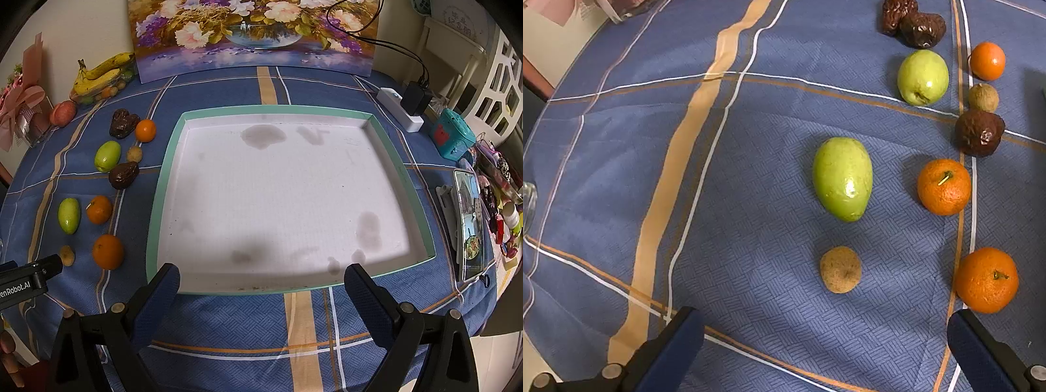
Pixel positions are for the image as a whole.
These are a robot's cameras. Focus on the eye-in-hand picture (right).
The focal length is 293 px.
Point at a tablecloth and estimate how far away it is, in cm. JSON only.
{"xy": [722, 154], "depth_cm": 21.4}
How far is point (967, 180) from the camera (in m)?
0.161
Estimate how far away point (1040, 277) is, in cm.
15.9
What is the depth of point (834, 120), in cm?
21.0
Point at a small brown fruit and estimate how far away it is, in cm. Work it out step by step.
Location: (840, 270)
Opposite edges: (831, 249), (850, 290)
Size in pixels = √((850 − 831)² + (290 − 249)²) = 45 px
Physical size ≈ 2.6 cm
Distance from the camera = focal length × physical size / size in pixels = 293 × 2.6 / 45 = 16.9 cm
